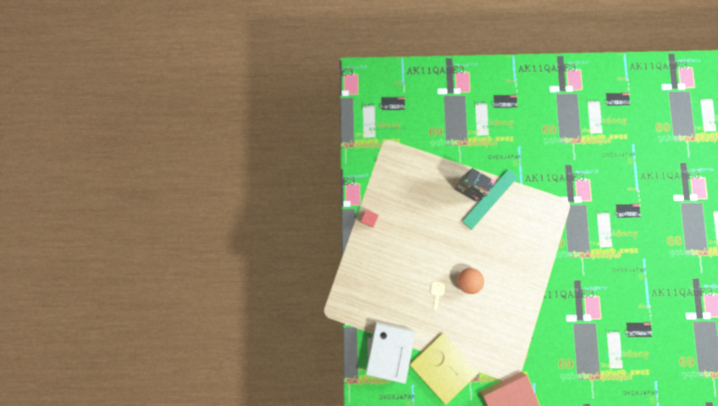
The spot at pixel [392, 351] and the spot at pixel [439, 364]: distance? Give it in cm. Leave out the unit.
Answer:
11.3
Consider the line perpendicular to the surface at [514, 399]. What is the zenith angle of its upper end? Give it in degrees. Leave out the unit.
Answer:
15
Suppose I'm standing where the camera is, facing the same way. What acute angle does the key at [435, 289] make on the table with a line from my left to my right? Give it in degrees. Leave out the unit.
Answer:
82
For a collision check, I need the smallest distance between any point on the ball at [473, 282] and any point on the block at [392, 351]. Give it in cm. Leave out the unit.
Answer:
13.3
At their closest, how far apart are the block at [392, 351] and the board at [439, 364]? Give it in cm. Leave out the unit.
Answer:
0.6
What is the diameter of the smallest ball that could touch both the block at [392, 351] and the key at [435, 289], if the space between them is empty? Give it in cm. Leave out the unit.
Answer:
6.4
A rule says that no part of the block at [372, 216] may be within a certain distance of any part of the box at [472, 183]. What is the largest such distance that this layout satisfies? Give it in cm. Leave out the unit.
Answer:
18.1
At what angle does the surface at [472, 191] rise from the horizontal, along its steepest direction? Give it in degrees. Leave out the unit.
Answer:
89
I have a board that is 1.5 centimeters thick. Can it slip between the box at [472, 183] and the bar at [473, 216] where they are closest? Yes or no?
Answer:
no
